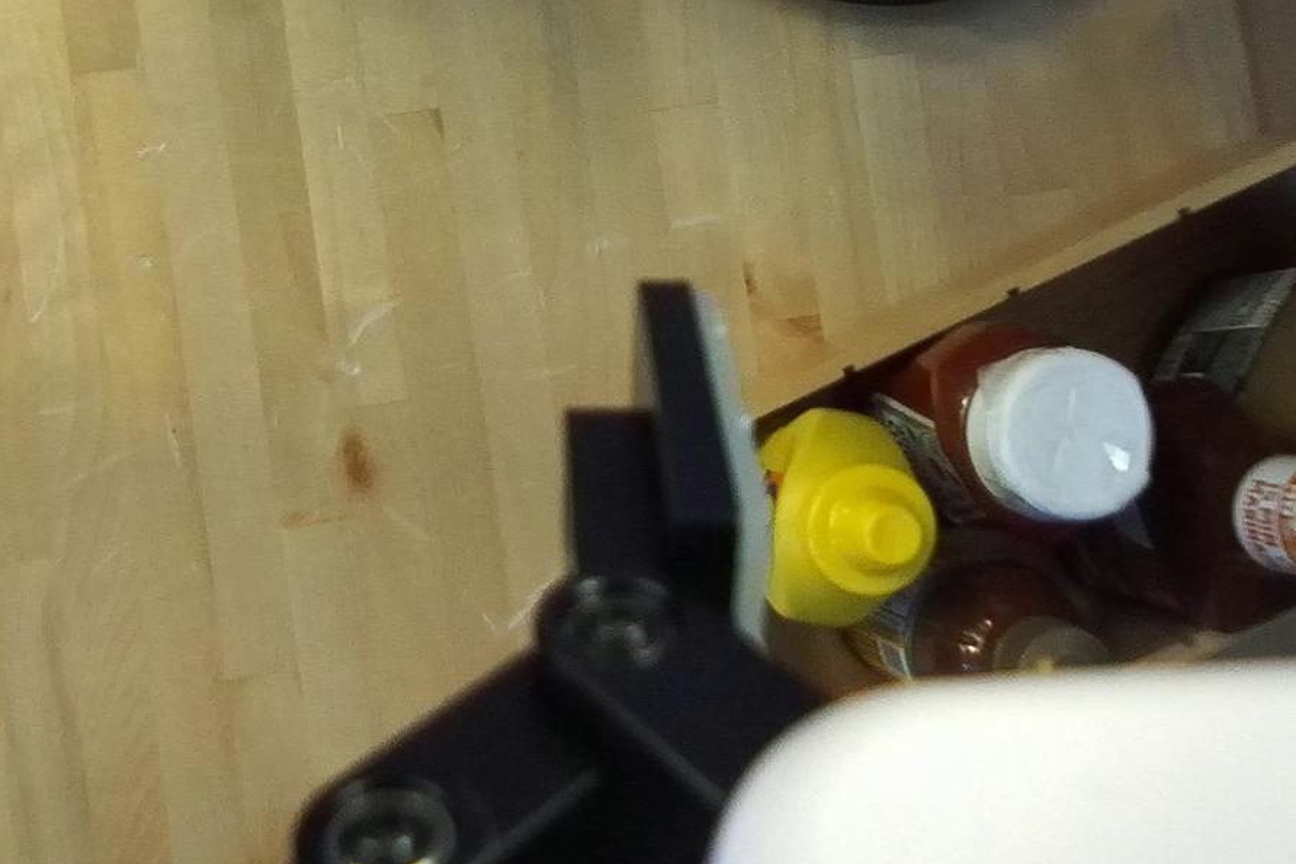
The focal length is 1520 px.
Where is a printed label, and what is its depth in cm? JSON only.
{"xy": [1276, 485], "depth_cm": 44.6}
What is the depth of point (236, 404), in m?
0.592
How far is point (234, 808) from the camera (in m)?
0.583
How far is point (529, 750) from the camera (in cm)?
11.1
